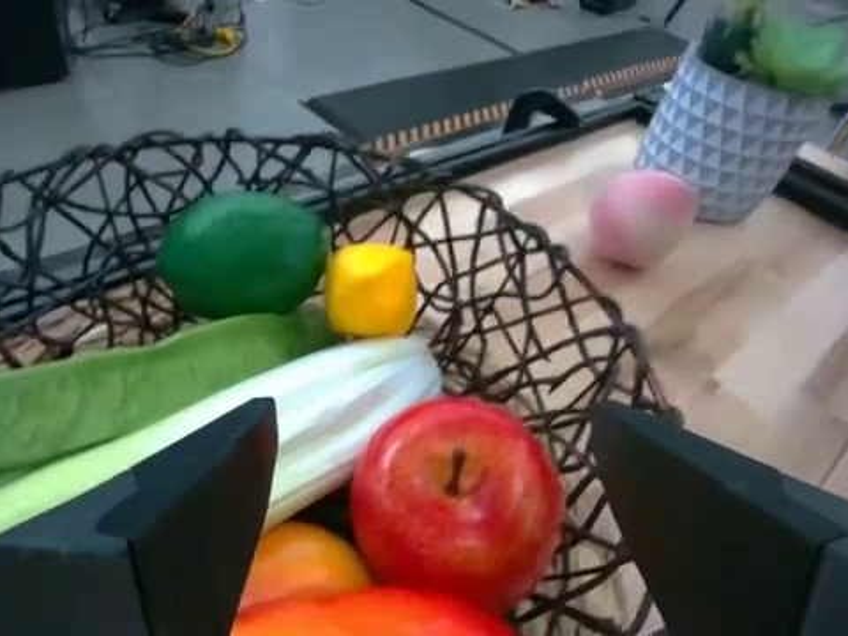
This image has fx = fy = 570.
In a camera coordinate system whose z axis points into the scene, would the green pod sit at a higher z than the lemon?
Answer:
no
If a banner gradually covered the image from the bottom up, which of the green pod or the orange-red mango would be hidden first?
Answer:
the orange-red mango
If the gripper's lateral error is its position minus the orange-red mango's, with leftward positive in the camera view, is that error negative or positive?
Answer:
negative
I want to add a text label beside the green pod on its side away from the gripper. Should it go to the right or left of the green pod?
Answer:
left
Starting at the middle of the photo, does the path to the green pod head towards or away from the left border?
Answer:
towards
